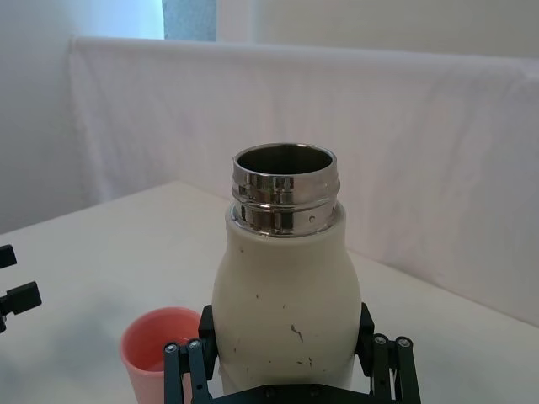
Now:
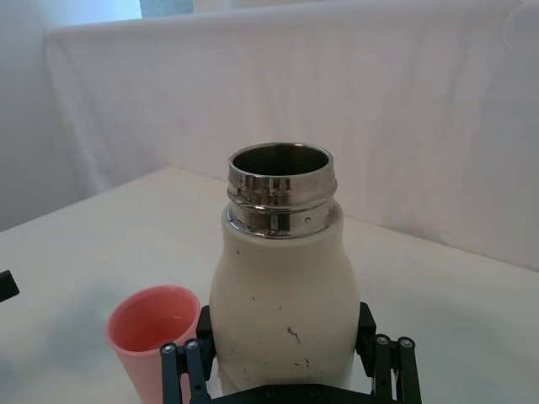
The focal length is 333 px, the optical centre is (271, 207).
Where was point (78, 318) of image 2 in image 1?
[83, 328]
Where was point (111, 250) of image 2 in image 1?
[117, 261]
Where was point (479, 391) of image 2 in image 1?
out of view
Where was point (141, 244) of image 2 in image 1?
[146, 258]
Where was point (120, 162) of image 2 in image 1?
[127, 170]
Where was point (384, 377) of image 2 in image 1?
on the gripper
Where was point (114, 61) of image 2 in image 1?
[135, 75]
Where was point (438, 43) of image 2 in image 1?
[446, 101]
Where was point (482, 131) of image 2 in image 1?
[481, 186]
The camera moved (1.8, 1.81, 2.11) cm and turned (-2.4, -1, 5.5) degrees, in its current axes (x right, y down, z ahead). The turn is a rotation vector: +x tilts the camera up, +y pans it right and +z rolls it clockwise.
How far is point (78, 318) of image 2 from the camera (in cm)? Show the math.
In image 1: (83, 328)
Lens distortion: small
Corrected for the turn = (83, 328) rotated by (2.4, 1, -5.5) degrees = (105, 328)
Disparity in x = 105 − 78 = 27 px
Pixels from centre = 105 − 271 = -166 px
Depth = (focal length × move right − pixels from centre × move ahead) / disparity = (333 × 1.8 − (-166) × 2.11) / 27 = (599.4 − (-350.26)) / 27 = 949.66 / 27 = 35.2 cm
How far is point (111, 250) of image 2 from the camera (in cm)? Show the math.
In image 1: (117, 261)
Lens distortion: small
Corrected for the turn = (117, 261) rotated by (2.4, 1, -5.5) degrees = (130, 260)
Disparity in x = 130 − 111 = 19 px
Pixels from centre = 130 − 271 = -141 px
Depth = (focal length × move right − pixels from centre × move ahead) / disparity = (333 × 1.8 − (-141) × 2.11) / 19 = (599.4 − (-297.51)) / 19 = 896.91 / 19 = 47.2 cm
